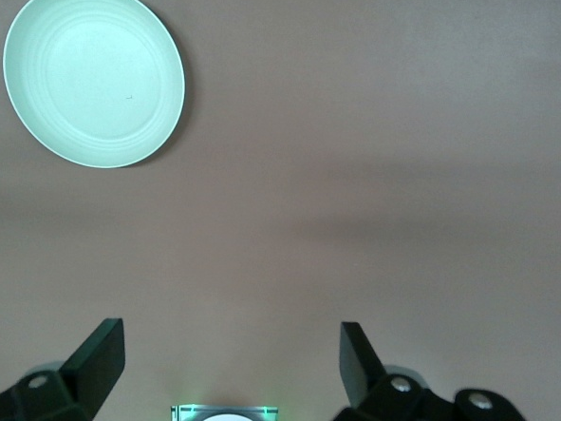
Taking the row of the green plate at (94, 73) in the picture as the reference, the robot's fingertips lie below it.
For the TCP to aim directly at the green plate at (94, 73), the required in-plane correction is 204mm left and 181mm up.
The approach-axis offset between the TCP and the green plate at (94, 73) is 343mm.
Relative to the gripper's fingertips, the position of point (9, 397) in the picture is lower.
